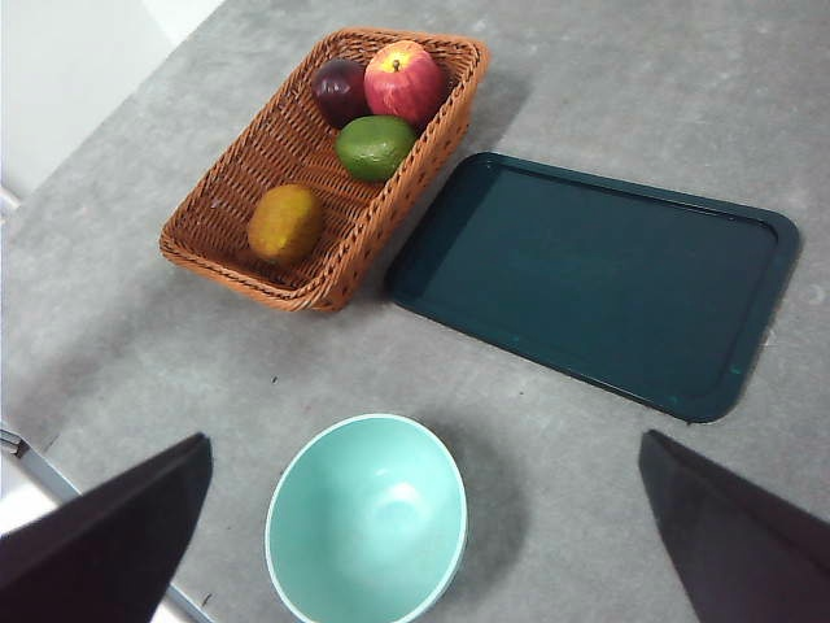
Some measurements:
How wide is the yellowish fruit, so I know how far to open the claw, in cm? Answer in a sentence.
The span of the yellowish fruit from edge to edge is 5.7cm.

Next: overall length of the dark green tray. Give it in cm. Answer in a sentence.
In real life, the dark green tray is about 26.8cm long.

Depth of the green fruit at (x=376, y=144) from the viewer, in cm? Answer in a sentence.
Seen from the camera, the green fruit at (x=376, y=144) lies at a depth of 48.4cm.

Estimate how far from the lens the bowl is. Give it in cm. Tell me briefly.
The camera depth at the bowl is 37.6cm.

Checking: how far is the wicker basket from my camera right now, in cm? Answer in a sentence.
The distance from the camera to the wicker basket is 52.9cm.

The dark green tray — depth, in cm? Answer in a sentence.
The distance between the camera and the dark green tray comes out to 41.9cm.

